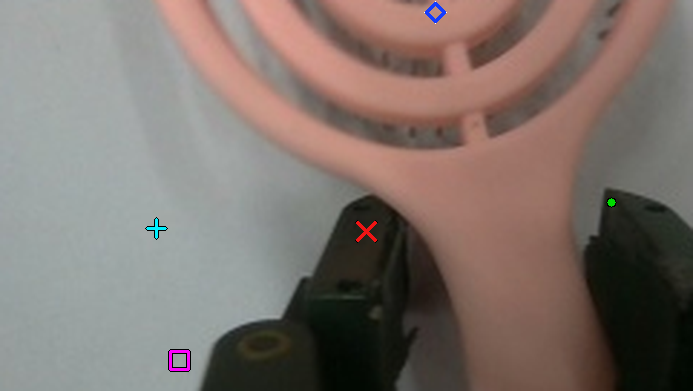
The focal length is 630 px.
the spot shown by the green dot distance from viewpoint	8.6 centimeters
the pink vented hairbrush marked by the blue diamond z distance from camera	7.7 centimeters
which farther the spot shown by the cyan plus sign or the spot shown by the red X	The spot shown by the cyan plus sign
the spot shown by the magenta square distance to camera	11.4 centimeters
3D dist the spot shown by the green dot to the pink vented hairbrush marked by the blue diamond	3.7 centimeters
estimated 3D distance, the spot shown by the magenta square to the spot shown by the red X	5.0 centimeters
